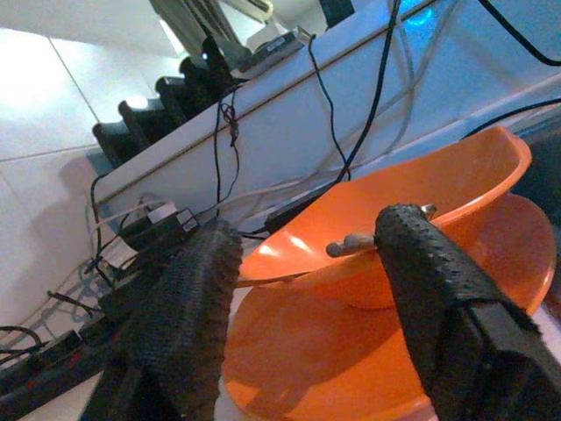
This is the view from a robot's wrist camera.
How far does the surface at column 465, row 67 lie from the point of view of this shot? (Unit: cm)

47.7cm

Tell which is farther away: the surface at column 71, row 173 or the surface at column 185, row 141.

the surface at column 71, row 173

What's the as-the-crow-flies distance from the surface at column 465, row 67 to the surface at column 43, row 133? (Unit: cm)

76.3cm

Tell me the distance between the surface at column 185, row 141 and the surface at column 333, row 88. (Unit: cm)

27.2cm

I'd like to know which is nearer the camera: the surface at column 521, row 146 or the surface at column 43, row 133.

the surface at column 521, row 146

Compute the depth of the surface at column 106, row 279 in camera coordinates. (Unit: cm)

64.2cm

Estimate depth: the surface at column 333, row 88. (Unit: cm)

52.9cm

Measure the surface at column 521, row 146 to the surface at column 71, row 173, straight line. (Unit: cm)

77.1cm

